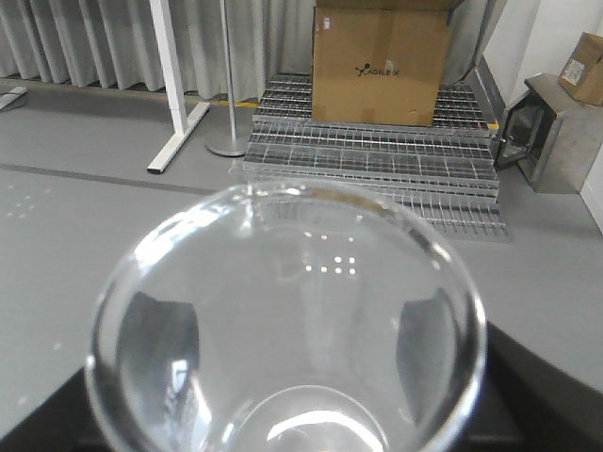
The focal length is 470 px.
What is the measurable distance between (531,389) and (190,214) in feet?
0.280

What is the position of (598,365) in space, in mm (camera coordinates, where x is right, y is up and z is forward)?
(815, -426, 1280)

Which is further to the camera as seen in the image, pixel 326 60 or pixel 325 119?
pixel 325 119

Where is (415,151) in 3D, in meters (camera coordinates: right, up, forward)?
(0.466, 0.239, 1.881)

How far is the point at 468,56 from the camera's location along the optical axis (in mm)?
2240

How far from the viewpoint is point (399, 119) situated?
189.9cm

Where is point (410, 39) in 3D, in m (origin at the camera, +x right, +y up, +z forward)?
(0.401, 0.625, 1.708)

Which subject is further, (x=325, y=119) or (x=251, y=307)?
(x=325, y=119)

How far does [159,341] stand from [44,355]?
1399mm

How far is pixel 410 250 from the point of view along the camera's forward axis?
0.372 feet

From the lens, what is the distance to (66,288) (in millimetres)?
1474

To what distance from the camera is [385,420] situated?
0.112 m

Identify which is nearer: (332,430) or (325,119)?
(332,430)

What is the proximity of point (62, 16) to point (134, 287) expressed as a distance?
2.764 m

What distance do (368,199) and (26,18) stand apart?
291.0cm

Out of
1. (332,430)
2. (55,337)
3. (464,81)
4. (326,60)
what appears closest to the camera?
(332,430)

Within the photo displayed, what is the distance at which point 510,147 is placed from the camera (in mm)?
2062

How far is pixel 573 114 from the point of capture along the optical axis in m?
1.724

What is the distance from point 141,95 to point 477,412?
2740 millimetres

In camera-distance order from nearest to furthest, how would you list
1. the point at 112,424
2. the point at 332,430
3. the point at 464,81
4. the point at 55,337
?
the point at 112,424 → the point at 332,430 → the point at 55,337 → the point at 464,81

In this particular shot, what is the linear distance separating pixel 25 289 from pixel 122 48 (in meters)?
1.506

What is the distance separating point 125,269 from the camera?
4.29 inches

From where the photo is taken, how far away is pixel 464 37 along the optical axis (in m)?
2.182
